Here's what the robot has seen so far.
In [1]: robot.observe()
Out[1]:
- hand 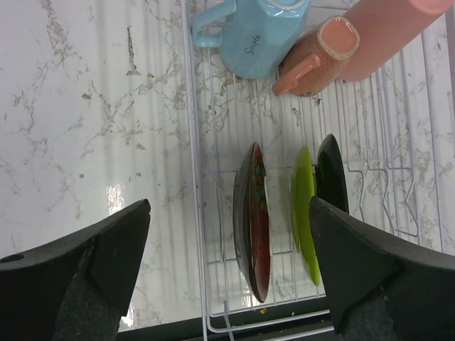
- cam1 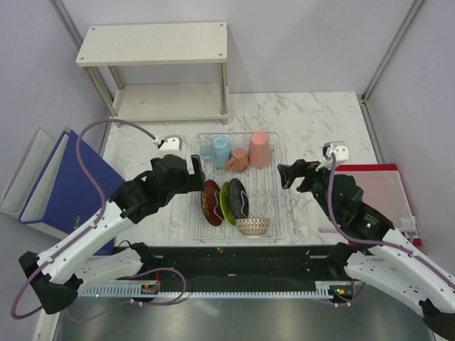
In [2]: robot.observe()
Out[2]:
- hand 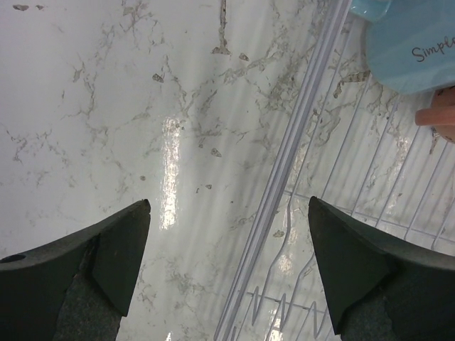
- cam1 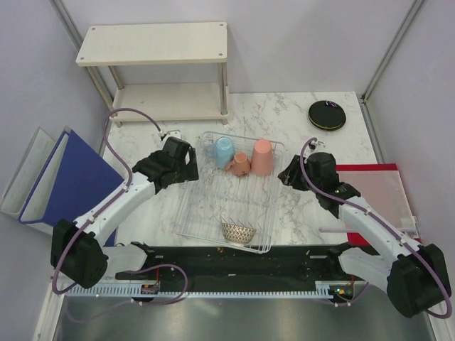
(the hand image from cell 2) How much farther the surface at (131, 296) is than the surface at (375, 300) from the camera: 0.041 m.
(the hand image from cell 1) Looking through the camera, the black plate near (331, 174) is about 0.253 m away.
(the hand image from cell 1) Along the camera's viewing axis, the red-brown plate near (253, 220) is 0.218 m out.
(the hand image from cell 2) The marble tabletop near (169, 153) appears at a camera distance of 0.263 m.
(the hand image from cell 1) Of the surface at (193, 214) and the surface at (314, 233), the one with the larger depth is the surface at (193, 214).
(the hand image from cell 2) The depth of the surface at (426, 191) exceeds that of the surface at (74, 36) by 0.037 m.
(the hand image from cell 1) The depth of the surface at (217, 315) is 0.342 m.
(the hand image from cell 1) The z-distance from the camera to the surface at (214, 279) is 0.350 m.
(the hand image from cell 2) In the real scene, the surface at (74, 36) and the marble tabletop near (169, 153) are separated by 0.130 m, point to point.
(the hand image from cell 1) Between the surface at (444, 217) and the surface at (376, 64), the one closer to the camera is the surface at (376, 64).
